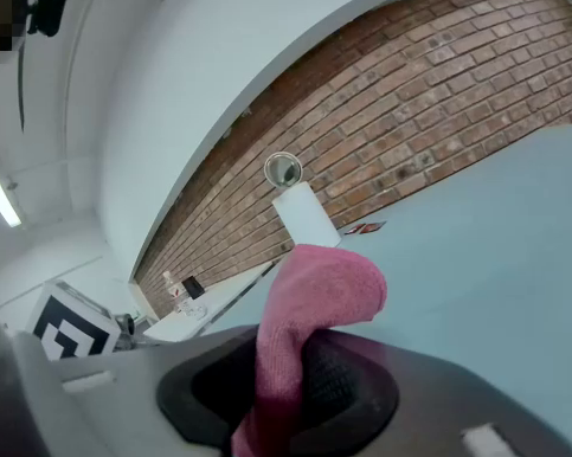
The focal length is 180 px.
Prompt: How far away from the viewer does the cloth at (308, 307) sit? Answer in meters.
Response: Roughly 0.089 meters.

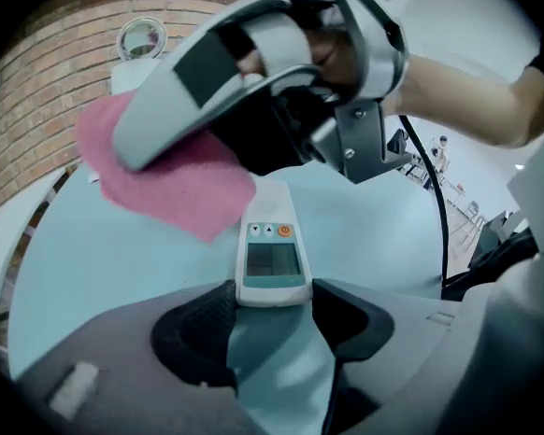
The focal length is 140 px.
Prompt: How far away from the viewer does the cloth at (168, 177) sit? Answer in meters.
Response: Roughly 0.078 meters.

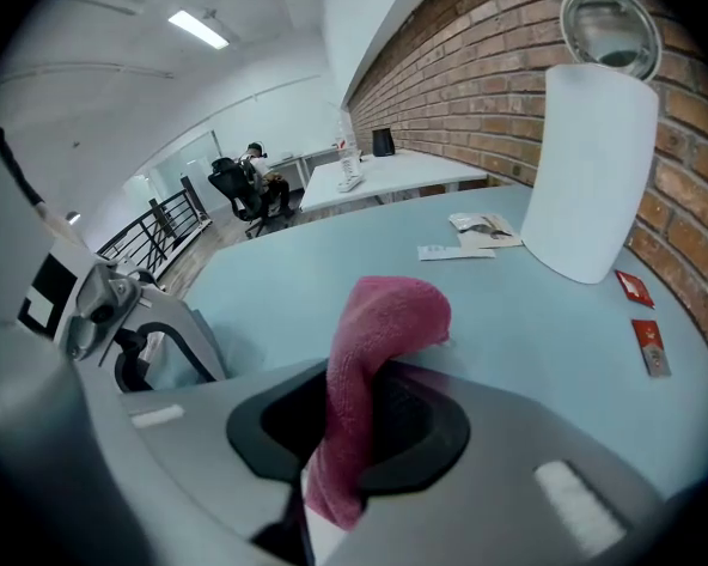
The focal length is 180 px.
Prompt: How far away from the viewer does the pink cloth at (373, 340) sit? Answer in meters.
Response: Roughly 0.092 meters.

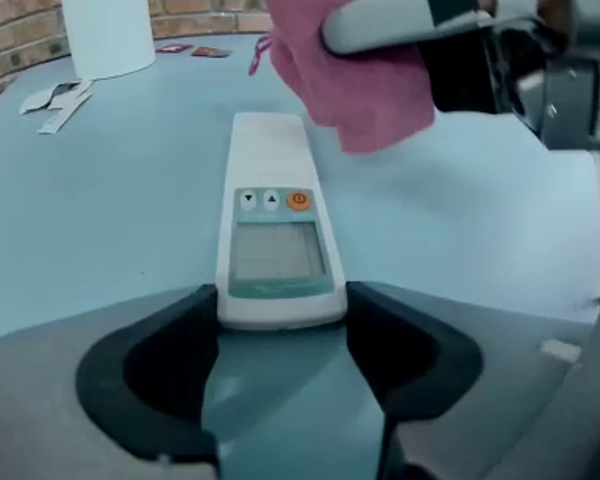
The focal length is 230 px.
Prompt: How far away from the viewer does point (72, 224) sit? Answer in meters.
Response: Roughly 0.111 meters.

